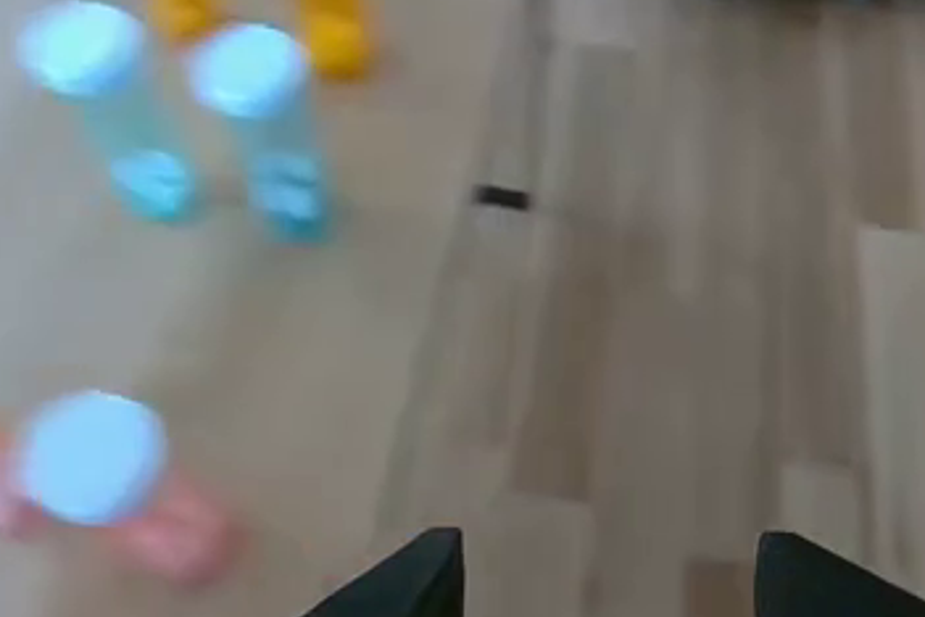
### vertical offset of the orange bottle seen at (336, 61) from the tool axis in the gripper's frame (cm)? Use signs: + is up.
7.2

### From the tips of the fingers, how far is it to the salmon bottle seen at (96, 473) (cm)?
11.9

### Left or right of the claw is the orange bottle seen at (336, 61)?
left

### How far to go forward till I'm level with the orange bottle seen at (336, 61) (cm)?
22.1

